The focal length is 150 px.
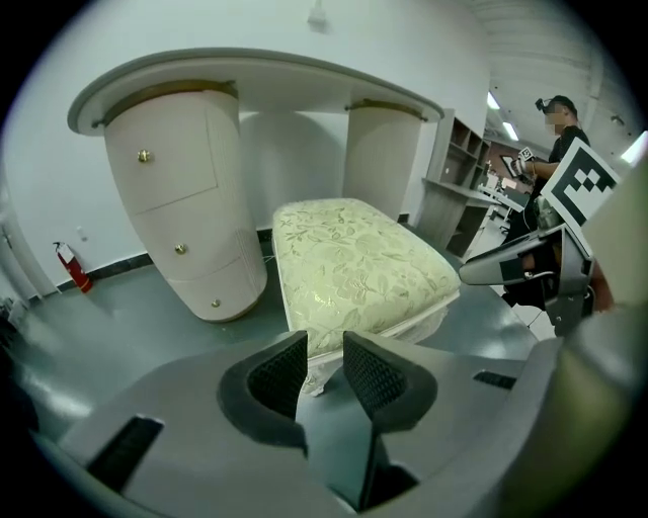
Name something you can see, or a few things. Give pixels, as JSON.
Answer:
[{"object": "table", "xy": [253, 86]}]

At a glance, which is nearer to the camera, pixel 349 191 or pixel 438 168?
pixel 349 191

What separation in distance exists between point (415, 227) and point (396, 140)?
1.077 metres

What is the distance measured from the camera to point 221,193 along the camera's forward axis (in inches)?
12.47

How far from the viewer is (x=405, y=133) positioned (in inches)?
15.01

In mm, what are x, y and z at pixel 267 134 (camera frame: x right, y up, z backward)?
(-273, 599, -589)

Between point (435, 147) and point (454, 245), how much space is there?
1054mm

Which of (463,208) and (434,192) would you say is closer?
(463,208)

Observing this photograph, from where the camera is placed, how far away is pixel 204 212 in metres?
0.297

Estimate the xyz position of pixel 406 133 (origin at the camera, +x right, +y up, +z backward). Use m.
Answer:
(0.267, 0.412, -0.381)

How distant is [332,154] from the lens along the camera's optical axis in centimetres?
75.5

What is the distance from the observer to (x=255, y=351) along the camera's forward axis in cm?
6.6

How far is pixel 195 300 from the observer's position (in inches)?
15.26

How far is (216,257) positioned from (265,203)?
21.04 inches

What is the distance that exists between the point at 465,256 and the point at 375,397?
1993 millimetres

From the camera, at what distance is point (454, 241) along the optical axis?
1373mm

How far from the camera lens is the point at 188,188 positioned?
24.7cm

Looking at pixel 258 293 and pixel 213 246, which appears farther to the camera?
pixel 258 293
